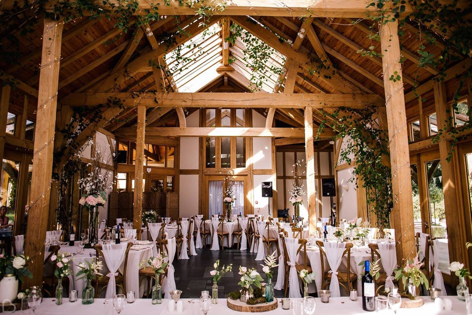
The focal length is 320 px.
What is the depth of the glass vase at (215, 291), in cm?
254.1
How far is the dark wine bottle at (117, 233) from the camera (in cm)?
515.6
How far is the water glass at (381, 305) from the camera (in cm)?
224.2
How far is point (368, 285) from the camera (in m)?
2.385
